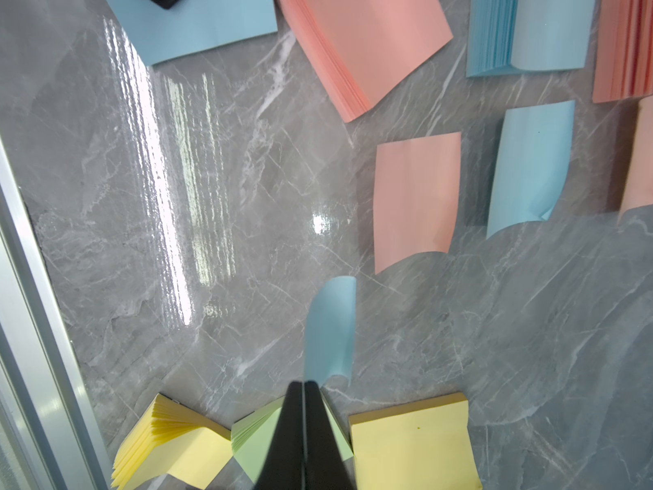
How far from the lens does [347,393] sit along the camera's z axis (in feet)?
0.773

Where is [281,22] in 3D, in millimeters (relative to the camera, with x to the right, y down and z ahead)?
(-26, -120, 154)

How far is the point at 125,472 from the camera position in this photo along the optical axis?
0.178 meters

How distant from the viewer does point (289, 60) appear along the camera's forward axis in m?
0.160

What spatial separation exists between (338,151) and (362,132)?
19 mm

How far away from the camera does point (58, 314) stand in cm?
17.3

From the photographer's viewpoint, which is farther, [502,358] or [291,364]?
[502,358]

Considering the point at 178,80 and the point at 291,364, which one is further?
the point at 291,364

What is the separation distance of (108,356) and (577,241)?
1.205 feet

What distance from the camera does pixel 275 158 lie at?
17.3 cm

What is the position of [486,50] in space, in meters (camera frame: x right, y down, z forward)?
(0.093, -0.106, 0.167)

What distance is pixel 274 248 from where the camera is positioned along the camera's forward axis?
7.42 inches

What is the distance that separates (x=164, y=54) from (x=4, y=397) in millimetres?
250

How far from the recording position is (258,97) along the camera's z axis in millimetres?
162

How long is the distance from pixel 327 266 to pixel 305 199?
0.048 m

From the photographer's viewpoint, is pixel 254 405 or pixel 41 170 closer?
pixel 41 170

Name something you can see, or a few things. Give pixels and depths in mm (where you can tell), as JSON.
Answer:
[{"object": "blue page", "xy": [329, 331]}, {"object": "bench", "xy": [217, 238], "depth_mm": 179}, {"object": "loose pink page", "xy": [414, 200], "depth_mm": 194}]

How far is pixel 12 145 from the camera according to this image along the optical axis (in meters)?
0.142
